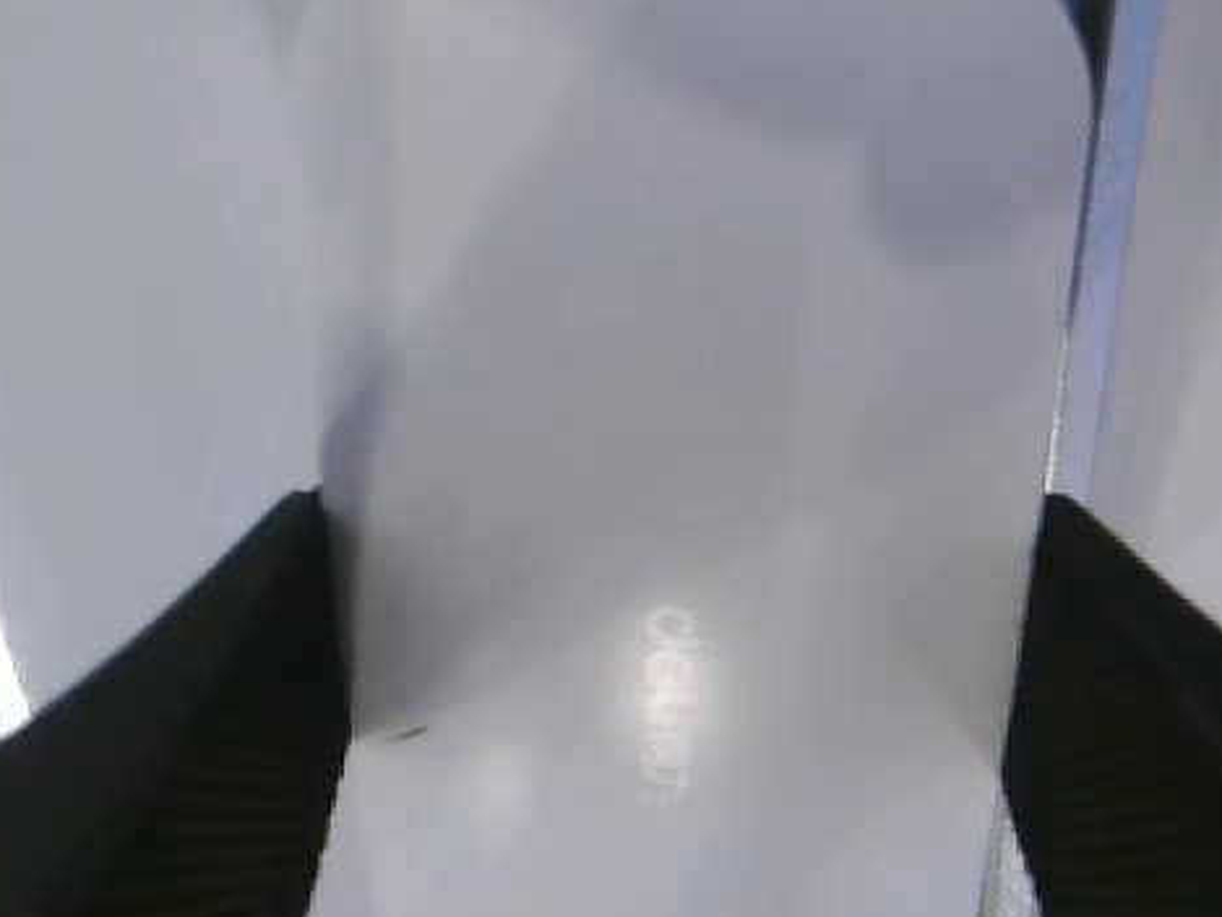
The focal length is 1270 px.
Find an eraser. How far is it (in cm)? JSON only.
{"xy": [694, 321], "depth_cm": 10.2}
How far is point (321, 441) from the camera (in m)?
0.107
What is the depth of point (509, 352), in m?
0.104
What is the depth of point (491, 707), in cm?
11.5
